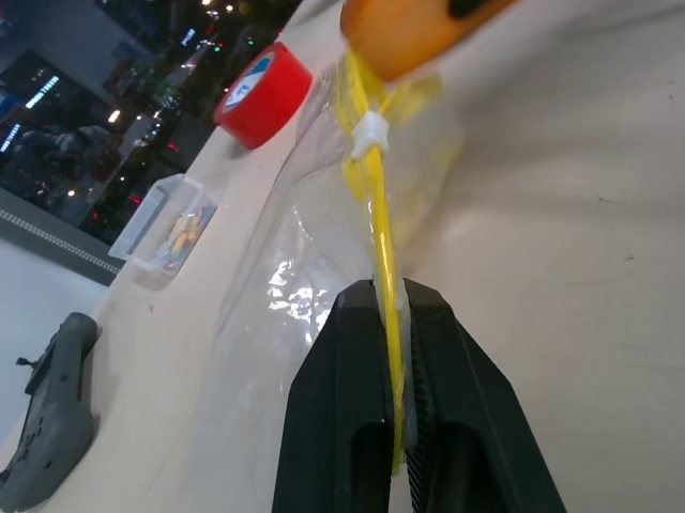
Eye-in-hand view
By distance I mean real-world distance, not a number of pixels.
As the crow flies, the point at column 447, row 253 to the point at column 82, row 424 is 31.6 cm.
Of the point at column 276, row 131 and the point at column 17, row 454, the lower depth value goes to the point at column 17, row 454.
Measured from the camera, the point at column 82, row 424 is 32.7 cm away.
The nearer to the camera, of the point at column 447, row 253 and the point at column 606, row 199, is the point at column 606, row 199.
